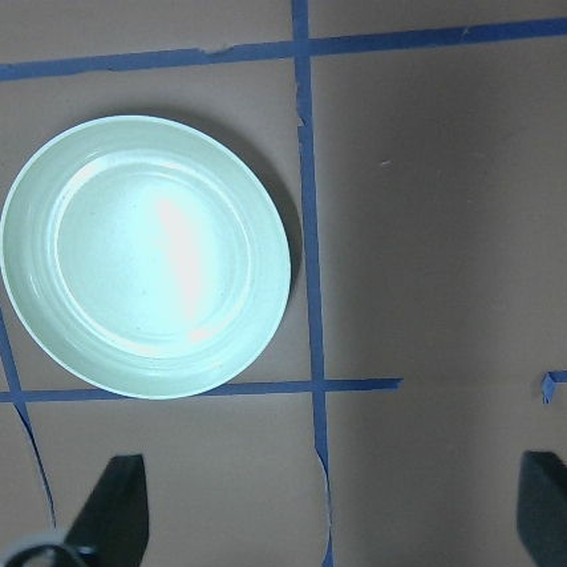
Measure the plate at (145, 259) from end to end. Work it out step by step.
Actual size: about 19.5 cm
Opposite edges: (38, 151), (250, 363)
Apparent size = sqrt((250 - 38)^2 + (363 - 151)^2) = 300 px
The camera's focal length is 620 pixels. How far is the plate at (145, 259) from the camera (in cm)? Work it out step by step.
Depth = focal length * actual size / apparent size = 620 * 19.5 / 300 = 40.3 cm
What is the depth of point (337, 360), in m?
0.461
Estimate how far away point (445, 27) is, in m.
0.374
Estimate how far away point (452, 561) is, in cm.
52.7
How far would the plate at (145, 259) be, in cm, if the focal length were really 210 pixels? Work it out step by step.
Depth = focal length * actual size / apparent size = 210 * 19.5 / 300 = 13.7 cm
